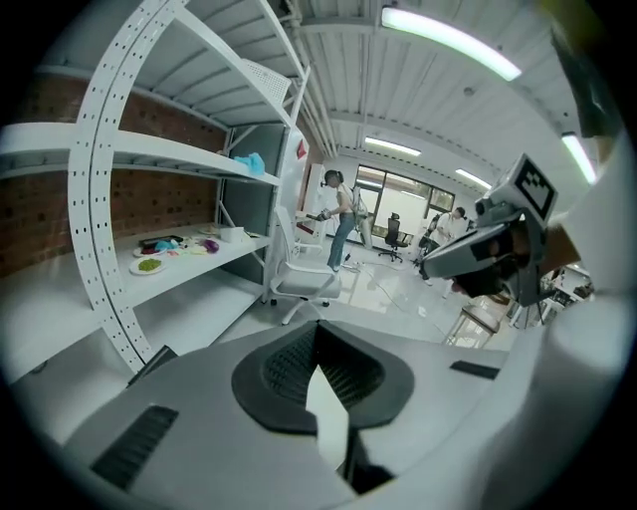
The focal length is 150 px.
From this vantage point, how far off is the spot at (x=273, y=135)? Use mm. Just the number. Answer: 945
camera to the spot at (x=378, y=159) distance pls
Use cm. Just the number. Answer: 408.9
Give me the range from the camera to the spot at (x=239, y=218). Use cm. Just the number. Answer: 119.1
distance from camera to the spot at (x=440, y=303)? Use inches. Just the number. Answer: 72.3
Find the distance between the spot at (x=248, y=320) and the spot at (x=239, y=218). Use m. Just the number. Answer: 0.831
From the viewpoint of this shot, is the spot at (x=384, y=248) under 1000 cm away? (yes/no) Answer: yes
